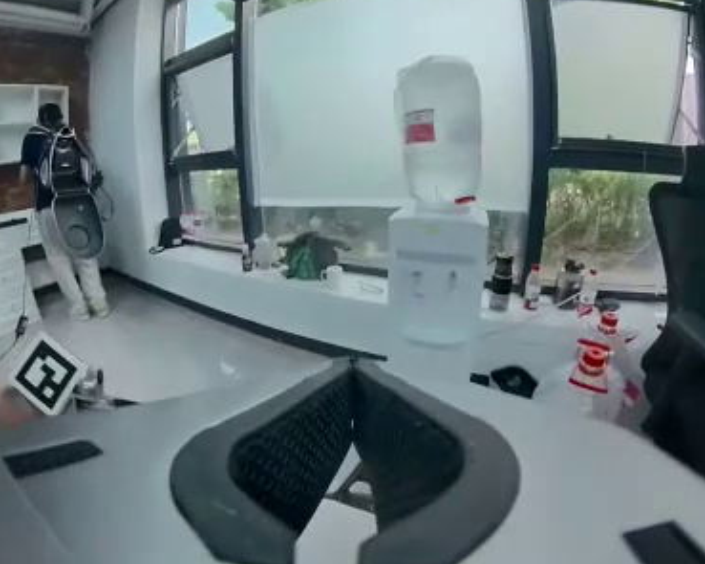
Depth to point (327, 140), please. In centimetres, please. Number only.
147.0
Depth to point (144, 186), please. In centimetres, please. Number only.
187.7
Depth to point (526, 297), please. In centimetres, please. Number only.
110.8
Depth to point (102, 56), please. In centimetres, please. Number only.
159.7
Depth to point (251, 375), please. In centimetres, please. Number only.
141.8
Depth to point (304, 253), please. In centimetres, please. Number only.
154.4
